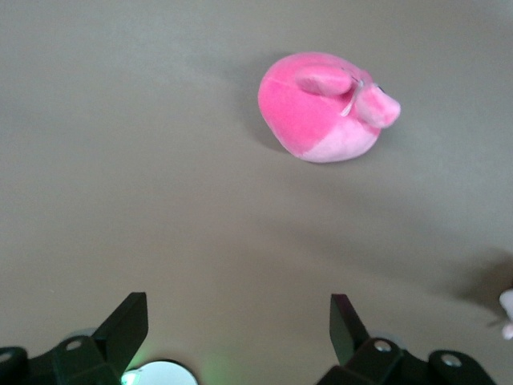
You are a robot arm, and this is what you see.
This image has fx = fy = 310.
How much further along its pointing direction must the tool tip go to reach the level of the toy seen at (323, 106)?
216 mm or so.
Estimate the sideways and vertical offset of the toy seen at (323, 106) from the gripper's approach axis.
You'd move 86 mm right and 150 mm up.
